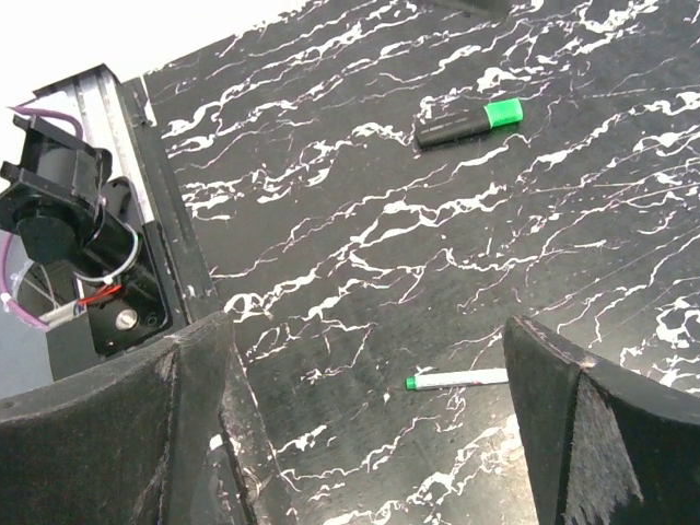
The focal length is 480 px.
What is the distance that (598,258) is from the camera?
387 mm

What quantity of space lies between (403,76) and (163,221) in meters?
0.30

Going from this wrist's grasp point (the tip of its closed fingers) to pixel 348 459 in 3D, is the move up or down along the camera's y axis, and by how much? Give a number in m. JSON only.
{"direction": "down", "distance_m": 0.129}

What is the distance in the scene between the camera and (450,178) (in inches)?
17.90

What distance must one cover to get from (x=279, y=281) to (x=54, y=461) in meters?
0.37

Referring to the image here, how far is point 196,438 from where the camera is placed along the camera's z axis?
123 millimetres

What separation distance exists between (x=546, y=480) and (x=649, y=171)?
409 mm

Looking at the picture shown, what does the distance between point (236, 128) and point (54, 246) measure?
0.23 meters

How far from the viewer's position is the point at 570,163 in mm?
436

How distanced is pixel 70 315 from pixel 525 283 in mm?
420

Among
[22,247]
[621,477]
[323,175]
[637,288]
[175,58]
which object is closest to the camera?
[621,477]

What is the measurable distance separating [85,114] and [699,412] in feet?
2.26

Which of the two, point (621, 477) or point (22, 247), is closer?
point (621, 477)

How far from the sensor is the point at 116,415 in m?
0.09

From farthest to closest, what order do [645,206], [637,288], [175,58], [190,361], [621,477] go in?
[175,58]
[645,206]
[637,288]
[190,361]
[621,477]

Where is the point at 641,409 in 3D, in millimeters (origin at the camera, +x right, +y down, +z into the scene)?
(45, 23, 68)

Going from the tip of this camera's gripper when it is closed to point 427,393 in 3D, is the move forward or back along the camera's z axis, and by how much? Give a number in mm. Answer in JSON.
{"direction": "forward", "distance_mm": 216}

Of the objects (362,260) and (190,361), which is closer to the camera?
(190,361)

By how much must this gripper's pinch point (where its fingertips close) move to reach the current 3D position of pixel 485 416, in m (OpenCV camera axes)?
(0.096, 0.097, 0.199)

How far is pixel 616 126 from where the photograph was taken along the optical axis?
445 millimetres

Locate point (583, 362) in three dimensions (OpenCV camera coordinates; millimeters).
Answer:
(49, 21, 96)

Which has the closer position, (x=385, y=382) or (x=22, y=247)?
(x=385, y=382)

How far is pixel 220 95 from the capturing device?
57.7 centimetres

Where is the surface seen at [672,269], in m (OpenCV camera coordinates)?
(0.267, 0.006, 0.369)

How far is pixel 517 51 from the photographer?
20.34 inches

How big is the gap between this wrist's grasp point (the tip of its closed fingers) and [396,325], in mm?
252

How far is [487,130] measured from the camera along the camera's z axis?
0.47 meters
